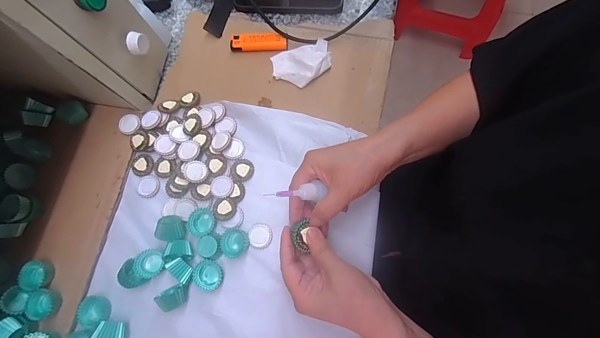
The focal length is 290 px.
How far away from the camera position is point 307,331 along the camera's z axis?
1.060 ft

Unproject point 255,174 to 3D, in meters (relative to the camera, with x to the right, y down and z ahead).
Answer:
(-0.055, 0.007, 0.363)

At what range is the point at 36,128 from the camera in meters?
0.380

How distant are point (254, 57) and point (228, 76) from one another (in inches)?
1.85

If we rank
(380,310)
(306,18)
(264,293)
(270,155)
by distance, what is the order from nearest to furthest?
(380,310)
(264,293)
(270,155)
(306,18)

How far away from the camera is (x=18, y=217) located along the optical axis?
34.6cm

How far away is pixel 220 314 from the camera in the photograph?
324 millimetres

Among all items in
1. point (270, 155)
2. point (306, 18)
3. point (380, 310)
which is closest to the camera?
point (380, 310)

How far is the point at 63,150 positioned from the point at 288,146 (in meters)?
0.296

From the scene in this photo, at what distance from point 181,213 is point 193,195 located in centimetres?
2.6

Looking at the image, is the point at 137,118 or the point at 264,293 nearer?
the point at 264,293

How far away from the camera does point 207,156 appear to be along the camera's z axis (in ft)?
1.211

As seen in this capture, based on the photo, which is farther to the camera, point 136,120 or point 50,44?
point 136,120

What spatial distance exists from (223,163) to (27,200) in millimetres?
241

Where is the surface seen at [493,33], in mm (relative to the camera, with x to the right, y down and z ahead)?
(755, -529, 1138)

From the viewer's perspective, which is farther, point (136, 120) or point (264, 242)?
point (136, 120)

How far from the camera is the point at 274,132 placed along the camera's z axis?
367mm

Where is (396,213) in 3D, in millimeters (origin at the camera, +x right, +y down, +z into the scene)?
(178, 83, 538)

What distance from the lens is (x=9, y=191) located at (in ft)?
1.175

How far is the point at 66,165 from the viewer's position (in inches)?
14.83

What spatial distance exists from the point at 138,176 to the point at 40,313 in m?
0.179

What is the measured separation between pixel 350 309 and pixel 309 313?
0.131 ft

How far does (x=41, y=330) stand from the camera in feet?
1.039
